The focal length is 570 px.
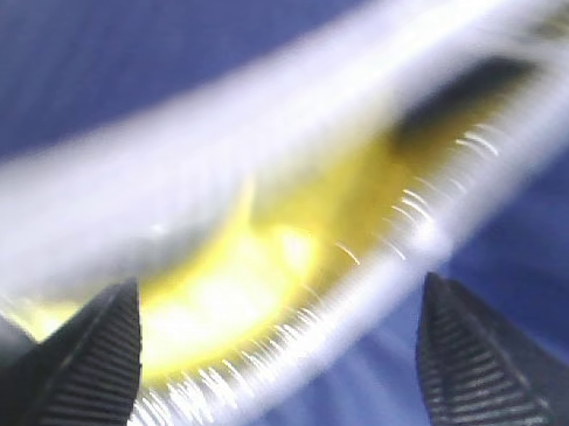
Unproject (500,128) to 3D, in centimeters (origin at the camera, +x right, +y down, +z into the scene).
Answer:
(8.0, -3.1, 21.3)

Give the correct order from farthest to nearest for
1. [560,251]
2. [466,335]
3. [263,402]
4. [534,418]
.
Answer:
[263,402], [560,251], [466,335], [534,418]

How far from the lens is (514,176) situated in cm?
20.9

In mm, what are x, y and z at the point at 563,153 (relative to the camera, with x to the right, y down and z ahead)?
(98, -21, 202)

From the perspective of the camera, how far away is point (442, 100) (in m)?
0.223

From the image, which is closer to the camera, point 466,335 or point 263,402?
point 466,335

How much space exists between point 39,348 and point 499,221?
0.168 metres

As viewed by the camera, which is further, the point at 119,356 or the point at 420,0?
the point at 420,0

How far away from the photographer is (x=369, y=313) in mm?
231

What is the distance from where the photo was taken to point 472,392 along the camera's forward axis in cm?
9.4

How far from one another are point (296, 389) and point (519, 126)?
0.137 metres

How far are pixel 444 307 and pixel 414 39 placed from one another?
15.6 centimetres

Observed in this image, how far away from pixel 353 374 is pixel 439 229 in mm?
68

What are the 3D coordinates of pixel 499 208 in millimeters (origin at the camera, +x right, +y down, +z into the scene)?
(79, -2, 211)

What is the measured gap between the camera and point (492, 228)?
21.1 cm

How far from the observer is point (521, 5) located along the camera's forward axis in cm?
21.5

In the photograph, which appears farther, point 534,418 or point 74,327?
point 74,327

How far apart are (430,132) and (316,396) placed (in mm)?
117

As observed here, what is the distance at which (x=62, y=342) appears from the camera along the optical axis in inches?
3.61

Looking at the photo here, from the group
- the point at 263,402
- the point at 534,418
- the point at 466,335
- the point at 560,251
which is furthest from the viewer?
the point at 263,402

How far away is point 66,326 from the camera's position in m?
0.097

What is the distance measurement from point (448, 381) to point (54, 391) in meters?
0.066

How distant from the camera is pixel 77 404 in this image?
8.9 centimetres
